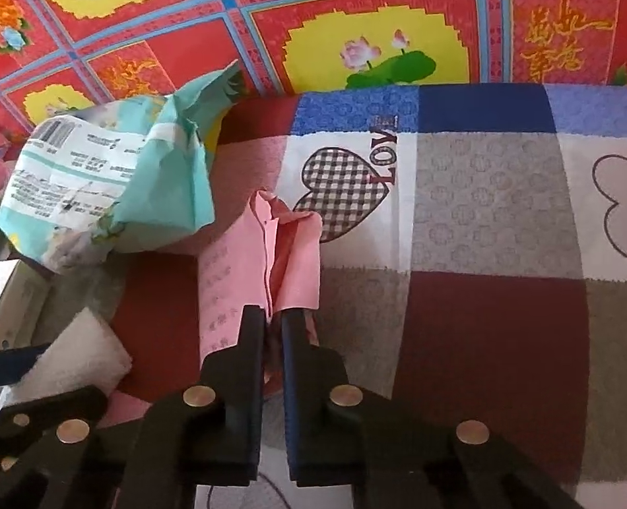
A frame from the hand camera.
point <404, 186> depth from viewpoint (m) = 0.176
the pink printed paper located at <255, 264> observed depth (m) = 0.135
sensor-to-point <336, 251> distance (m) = 0.170
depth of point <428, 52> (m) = 0.196
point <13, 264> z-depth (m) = 0.188
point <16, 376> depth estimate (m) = 0.154
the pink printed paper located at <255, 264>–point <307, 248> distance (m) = 0.019
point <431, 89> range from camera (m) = 0.202
